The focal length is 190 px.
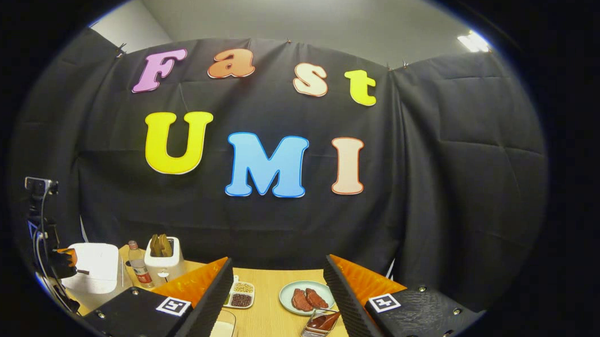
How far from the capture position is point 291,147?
2.644ft

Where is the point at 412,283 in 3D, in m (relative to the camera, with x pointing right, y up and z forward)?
(0.590, -0.607, 0.595)

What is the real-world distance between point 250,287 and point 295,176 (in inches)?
21.70

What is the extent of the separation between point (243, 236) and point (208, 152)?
0.444 metres

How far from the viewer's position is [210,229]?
0.687 meters

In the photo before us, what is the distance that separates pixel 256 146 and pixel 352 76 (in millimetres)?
785

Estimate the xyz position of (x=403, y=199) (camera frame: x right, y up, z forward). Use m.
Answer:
(0.570, -0.174, 0.867)

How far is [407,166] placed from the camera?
90.1cm

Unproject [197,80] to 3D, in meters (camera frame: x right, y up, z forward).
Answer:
(-0.465, 0.495, 0.679)

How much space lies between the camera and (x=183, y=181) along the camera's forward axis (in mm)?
659

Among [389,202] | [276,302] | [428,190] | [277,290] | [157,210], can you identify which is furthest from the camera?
[389,202]

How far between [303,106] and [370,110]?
1.363 feet

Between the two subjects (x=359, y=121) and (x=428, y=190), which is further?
(x=359, y=121)

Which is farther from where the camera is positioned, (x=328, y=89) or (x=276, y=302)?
(x=328, y=89)

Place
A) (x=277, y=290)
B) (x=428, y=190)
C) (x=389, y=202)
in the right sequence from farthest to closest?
(x=389, y=202), (x=428, y=190), (x=277, y=290)

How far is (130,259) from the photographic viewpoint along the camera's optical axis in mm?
308

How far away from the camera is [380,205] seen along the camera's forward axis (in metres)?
0.886

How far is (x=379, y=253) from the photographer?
80.4 cm

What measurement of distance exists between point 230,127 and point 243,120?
0.067 meters

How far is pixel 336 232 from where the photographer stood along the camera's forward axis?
32.70 inches

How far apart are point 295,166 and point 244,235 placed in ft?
1.374

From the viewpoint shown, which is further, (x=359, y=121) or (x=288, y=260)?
(x=359, y=121)

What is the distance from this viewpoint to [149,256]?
356 millimetres
